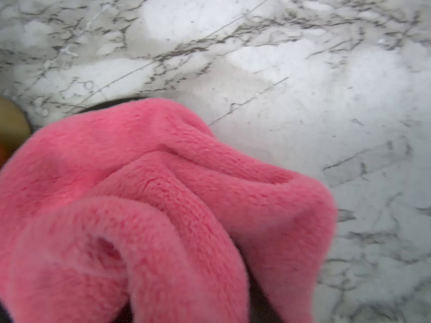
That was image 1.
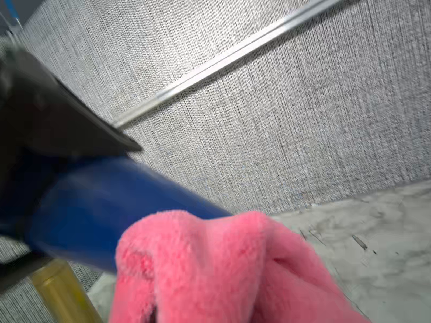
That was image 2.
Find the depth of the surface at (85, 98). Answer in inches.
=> 26 inches.
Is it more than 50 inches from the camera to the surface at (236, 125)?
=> No.
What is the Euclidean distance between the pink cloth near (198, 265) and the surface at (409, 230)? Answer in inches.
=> 20 inches.
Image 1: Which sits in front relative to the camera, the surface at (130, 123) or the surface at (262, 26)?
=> The surface at (130, 123).
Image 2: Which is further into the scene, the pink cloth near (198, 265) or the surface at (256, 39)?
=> The surface at (256, 39).
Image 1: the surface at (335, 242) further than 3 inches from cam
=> Yes.
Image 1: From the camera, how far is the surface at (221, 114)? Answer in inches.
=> 4 inches.
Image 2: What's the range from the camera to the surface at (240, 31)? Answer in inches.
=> 19 inches.
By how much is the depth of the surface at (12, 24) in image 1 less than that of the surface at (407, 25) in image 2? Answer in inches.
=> 12 inches.
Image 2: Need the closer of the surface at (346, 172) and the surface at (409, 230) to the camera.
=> The surface at (409, 230).
